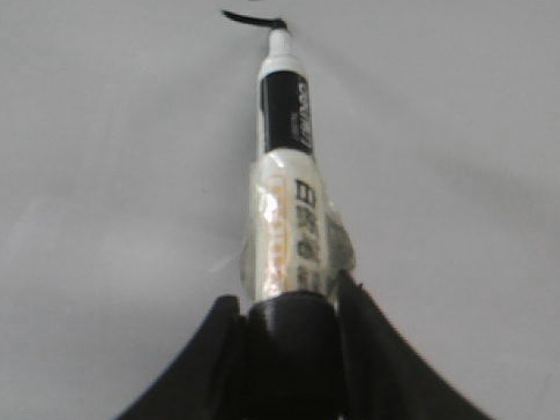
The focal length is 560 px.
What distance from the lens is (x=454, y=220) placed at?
200 millimetres

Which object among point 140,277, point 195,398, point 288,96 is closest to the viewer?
point 195,398

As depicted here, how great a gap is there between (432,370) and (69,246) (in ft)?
0.552

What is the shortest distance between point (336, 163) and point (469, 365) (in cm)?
9.3

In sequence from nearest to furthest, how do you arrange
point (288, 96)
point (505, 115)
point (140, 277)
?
point (288, 96)
point (505, 115)
point (140, 277)

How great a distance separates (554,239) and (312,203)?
0.106 metres

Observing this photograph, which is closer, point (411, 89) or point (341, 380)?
point (341, 380)

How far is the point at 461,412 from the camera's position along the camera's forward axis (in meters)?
0.073

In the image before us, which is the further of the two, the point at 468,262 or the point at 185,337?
the point at 185,337

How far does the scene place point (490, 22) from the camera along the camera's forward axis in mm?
189

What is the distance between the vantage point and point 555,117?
0.194 metres

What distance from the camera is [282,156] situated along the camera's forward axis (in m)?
0.149

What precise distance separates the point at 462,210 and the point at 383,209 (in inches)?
1.09

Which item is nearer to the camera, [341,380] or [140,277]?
[341,380]

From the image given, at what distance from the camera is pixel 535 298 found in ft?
0.665

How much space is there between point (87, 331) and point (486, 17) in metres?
0.192

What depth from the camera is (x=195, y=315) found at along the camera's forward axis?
0.736 feet

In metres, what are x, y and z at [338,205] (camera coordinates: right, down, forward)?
(0.021, -0.001, 0.201)

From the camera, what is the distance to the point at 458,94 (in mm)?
195

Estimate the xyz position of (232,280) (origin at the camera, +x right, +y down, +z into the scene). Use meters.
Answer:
(-0.018, 0.027, 0.216)

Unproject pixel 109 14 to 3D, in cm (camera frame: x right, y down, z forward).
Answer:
(-5.8, -6.7, 19.2)

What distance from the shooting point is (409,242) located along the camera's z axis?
0.659 feet
